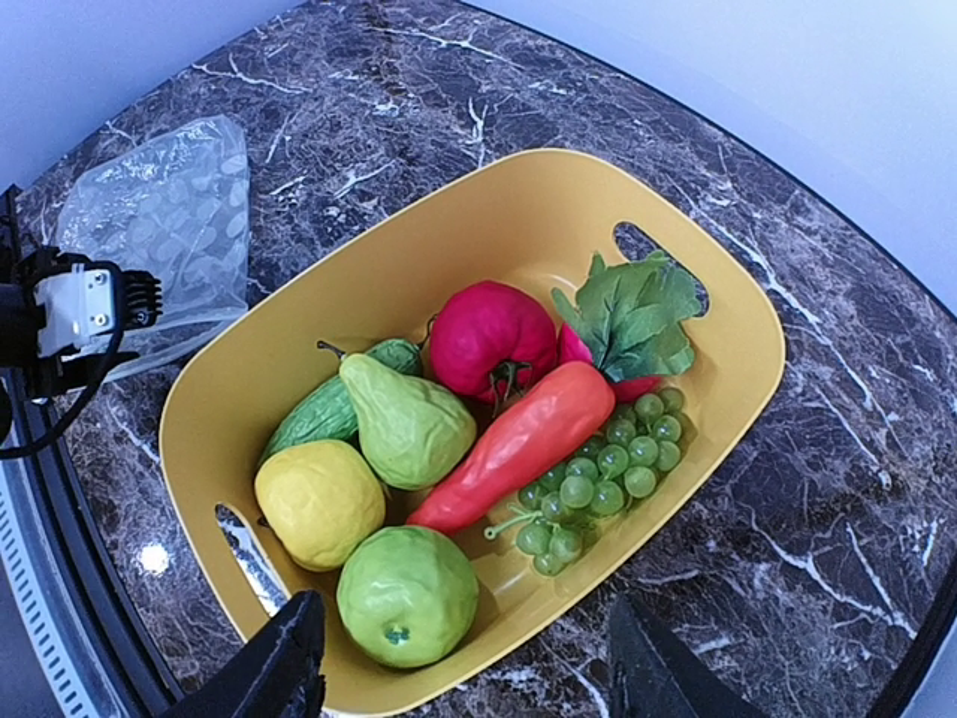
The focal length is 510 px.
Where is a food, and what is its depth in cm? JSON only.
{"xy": [516, 434], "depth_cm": 27.6}
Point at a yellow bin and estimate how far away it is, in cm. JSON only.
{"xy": [450, 225], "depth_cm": 30.9}
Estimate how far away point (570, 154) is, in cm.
29.8
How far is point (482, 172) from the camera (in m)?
0.294
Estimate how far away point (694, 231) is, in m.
0.269
